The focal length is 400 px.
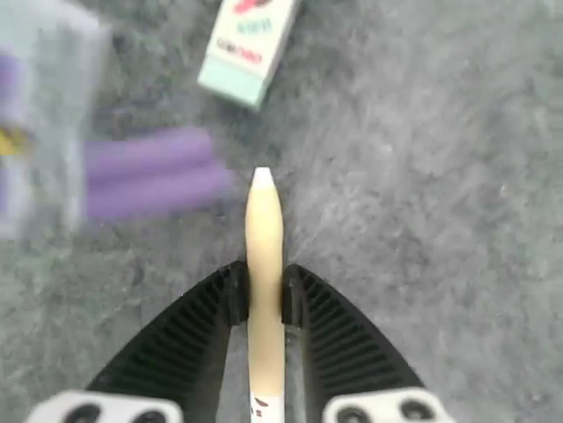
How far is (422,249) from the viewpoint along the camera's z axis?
0.122 metres

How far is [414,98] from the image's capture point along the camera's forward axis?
0.117m

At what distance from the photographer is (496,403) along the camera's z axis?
0.130m

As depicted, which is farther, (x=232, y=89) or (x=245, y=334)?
(x=245, y=334)

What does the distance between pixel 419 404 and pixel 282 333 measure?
0.172 ft

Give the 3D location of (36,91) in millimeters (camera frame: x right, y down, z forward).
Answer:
(-74, -35, 116)

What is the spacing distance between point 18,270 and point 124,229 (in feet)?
0.118

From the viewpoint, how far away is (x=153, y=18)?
11.4 centimetres

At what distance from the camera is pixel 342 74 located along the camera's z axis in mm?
116

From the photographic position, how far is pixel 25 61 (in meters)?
0.115

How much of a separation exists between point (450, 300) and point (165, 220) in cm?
9.2

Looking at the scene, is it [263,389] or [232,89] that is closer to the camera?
[232,89]

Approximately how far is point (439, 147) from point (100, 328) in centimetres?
11.8

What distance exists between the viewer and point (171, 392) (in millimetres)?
79

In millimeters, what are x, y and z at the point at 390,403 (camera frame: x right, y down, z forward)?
(19, 36, 75)

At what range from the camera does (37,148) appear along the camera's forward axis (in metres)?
0.119
